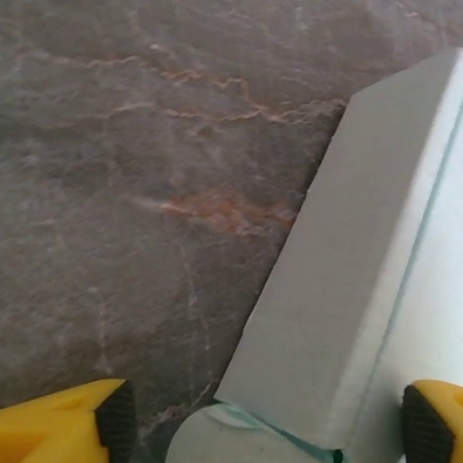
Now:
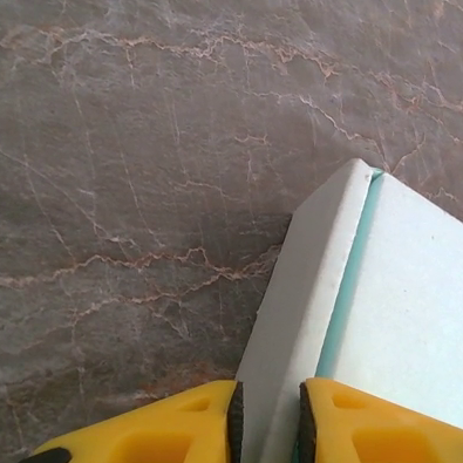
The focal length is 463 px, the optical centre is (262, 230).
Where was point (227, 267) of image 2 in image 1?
[267, 107]
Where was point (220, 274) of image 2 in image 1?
[259, 112]
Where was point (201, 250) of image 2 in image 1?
[241, 82]
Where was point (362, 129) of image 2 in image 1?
[421, 10]
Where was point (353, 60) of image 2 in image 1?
out of view
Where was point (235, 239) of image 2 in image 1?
[276, 82]
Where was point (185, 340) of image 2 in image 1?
[218, 166]
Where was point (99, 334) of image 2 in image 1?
[131, 134]
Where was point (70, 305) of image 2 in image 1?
[104, 98]
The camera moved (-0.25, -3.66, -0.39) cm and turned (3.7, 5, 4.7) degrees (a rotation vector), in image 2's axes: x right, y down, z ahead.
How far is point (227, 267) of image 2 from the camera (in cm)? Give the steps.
Same point in image 1: (267, 107)
Lens distortion: small
Corrected for the turn = (267, 107) rotated by (-3.7, -5, -4.7) degrees = (218, 140)
Disparity in y = 140 - 267 = -127 px
Pixels from centre = 140 - 230 = -90 px
Depth = (focal length * move down - pixels from centre * move ahead) / disparity = (463 * (-3.66) - (-90) * (-0.39)) / (-127) = (-1694.58 - 35.1) / (-127) = -1729.68 / (-127) = 13.6 cm
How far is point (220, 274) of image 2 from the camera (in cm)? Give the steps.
Same point in image 1: (259, 112)
Lens distortion: small
Corrected for the turn = (259, 112) rotated by (-3.7, -5, -4.7) degrees = (210, 145)
Disparity in y = 145 - 274 = -129 px
Pixels from centre = 145 - 230 = -85 px
Depth = (focal length * move down - pixels from centre * move ahead) / disparity = (463 * (-3.66) - (-85) * (-0.39)) / (-129) = (-1694.58 - 33.15) / (-129) = -1727.73 / (-129) = 13.4 cm
